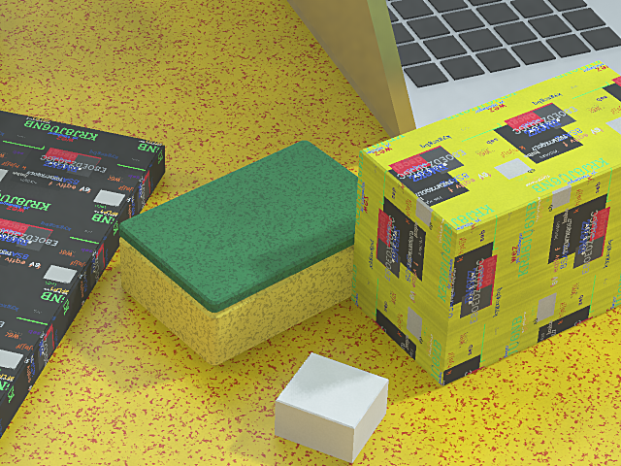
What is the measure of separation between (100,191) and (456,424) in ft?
0.628

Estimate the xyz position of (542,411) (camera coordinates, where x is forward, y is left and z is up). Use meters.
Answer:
(0.746, -0.090, -0.069)

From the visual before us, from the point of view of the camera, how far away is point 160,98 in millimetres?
908

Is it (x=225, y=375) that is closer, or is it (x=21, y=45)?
(x=225, y=375)

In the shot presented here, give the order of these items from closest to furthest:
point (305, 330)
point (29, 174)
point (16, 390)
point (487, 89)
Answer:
point (16, 390)
point (305, 330)
point (29, 174)
point (487, 89)

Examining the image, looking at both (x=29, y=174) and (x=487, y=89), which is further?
(x=487, y=89)

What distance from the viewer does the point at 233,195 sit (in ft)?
2.601

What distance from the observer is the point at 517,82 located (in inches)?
35.68

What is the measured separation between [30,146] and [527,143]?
0.750 ft

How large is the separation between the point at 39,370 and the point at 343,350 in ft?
0.395

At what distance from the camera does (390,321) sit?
77.2 cm

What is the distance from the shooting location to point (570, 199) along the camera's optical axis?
73.7 cm

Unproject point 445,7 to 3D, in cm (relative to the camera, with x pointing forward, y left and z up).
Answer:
(95.6, -6.7, 11.2)

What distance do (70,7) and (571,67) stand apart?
25.4cm

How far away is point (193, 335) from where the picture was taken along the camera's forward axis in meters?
0.760

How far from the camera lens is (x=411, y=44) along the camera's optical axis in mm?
928

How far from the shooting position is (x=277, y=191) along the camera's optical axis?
79.6 cm
